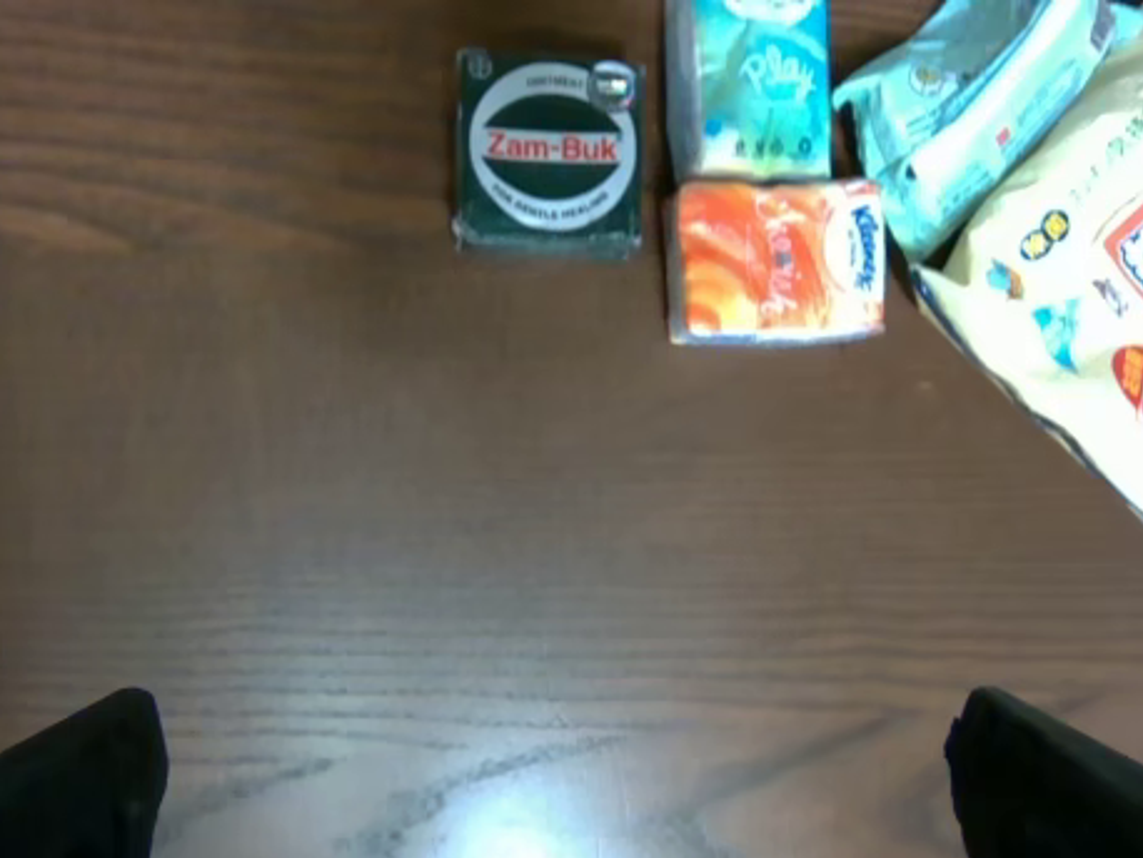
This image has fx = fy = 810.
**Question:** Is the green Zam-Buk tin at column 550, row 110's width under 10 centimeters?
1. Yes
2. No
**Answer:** 1

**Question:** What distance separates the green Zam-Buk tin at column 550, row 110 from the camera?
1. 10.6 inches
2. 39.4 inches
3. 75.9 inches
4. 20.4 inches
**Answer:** 1

